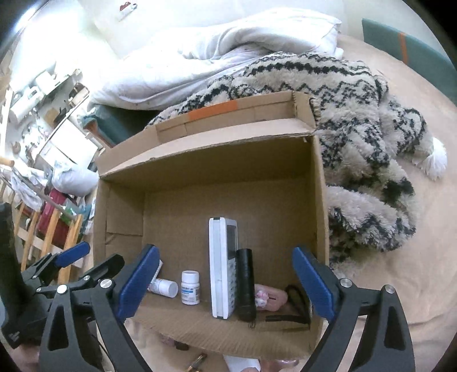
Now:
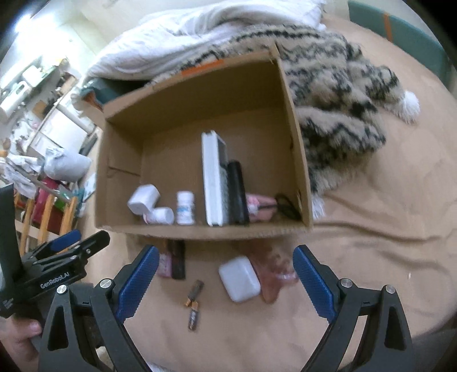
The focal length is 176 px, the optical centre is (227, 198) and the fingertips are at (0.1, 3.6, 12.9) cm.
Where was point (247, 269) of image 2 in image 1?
[252, 361]
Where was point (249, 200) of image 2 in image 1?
[258, 295]
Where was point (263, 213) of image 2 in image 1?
[271, 305]
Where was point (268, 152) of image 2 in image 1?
[284, 237]
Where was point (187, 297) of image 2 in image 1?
[189, 365]
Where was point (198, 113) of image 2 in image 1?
[207, 179]
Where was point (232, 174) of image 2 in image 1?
[241, 265]
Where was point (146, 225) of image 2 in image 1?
[148, 298]
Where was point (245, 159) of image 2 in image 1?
[258, 242]
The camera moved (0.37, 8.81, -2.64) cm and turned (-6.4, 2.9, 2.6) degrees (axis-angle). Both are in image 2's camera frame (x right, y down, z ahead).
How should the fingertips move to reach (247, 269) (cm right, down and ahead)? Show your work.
In image 1: (252, 361)
Lens distortion: too large to triangulate
Depth ≈ 20.1 cm
Right of the camera ≈ 2.5 cm
Down from the camera ≈ 8.6 cm
Offset = (right, down, depth) - fingertips = (2.5, 8.6, 20.1) - (0.1, 3.6, 12.9) = (2.4, 5.0, 7.2) cm
Between the fingers? no
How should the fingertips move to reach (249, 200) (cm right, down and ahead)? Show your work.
In image 1: (258, 295)
Lens distortion: too large to triangulate
Depth ≈ 22.5 cm
Right of the camera = (x - centre x) · depth / focal length = (249 - 227) · 22.5 / 176 = 2.8 cm
Down from the camera = (y - centre y) · depth / focal length = (200 - 198) · 22.5 / 176 = 0.3 cm
Offset = (right, down, depth) - fingertips = (2.8, 0.3, 22.5) - (0.1, 3.6, 12.9) = (2.7, -3.3, 9.6) cm
Between the fingers? no
